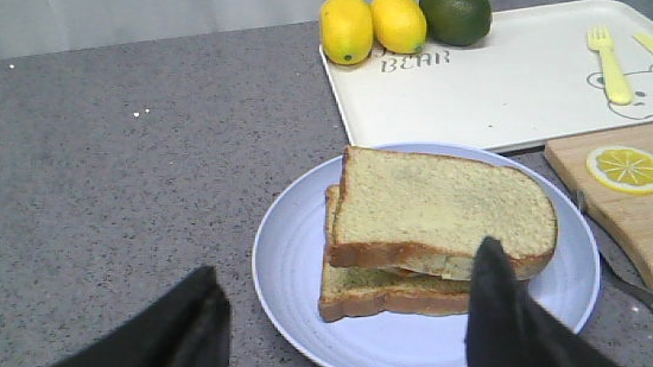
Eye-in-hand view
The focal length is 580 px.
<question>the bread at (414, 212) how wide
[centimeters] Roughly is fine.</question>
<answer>14 cm</answer>
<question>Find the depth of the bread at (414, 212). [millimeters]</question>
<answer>369 mm</answer>
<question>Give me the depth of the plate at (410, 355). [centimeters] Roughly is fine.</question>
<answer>35 cm</answer>
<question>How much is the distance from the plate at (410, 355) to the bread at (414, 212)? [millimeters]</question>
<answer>88 mm</answer>
